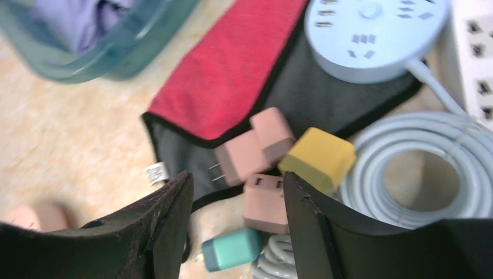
Q1. How much left-right adjustment before the fingers are lined up with the socket strip? Use a full sentence.
A1. I need to move sideways to line up with the socket strip, and the move is 0.173 metres to the right.

Q2. teleop check: sideways distance from claw to the plug at 264,214? Use a full sentence.
A2. Relative to the jaws, the side-to-side position of the plug at 264,214 is 0.019 metres to the right.

Q3. Would the hand remain short of the plug at 264,214 following a 0.023 metres forward move along its axis? Reply YES or NO.
A3. NO

Q4. What's the approach distance from the fingertips to the socket strip? Use a full sentence.
A4. Depth-wise, along the approach, the socket strip lies in front of the fingers by 0.096 metres.

